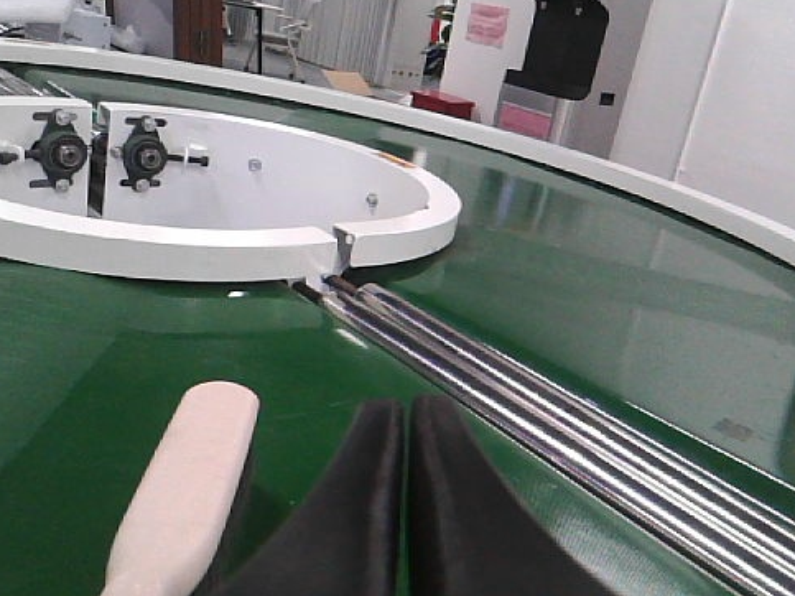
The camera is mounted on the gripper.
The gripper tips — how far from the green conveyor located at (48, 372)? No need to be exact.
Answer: ~43 cm.
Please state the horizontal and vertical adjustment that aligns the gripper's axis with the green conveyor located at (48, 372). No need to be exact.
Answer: 21 cm left; 17 cm down.
